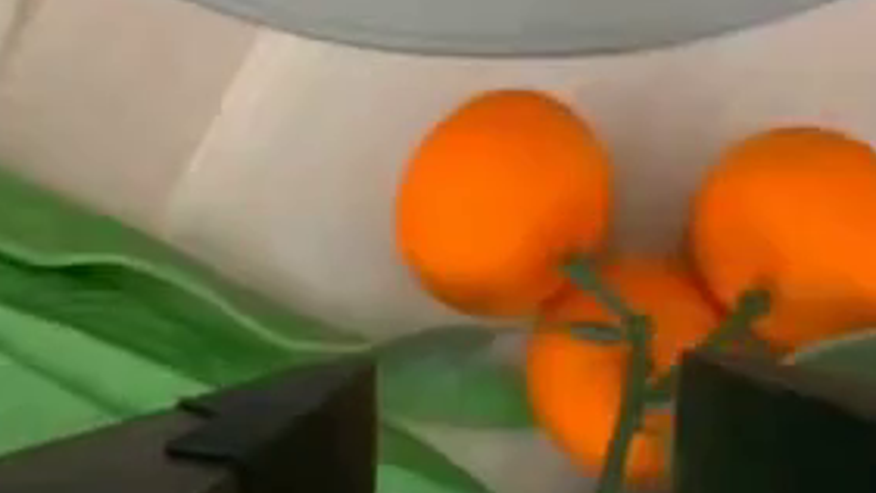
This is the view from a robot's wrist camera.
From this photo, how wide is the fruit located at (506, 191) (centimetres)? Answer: approx. 4.3 centimeters
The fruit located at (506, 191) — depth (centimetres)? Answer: approx. 18.3 centimeters
